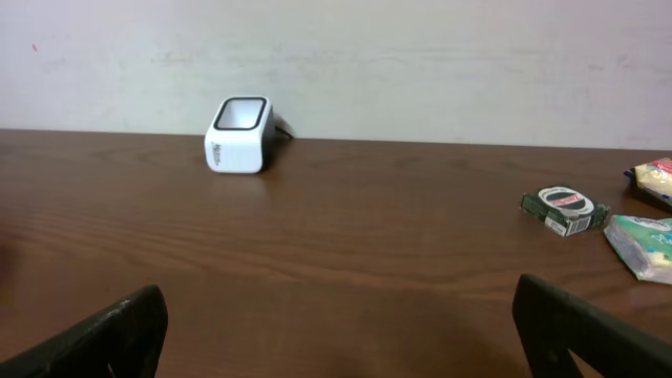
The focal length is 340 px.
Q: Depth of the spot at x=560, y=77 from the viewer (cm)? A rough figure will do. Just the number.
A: 50
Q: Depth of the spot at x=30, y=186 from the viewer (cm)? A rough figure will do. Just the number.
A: 52
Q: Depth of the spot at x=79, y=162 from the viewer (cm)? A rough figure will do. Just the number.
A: 58
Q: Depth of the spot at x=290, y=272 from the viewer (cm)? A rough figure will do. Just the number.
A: 34
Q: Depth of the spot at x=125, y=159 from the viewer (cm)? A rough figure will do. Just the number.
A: 59
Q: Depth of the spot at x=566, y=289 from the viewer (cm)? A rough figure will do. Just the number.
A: 31
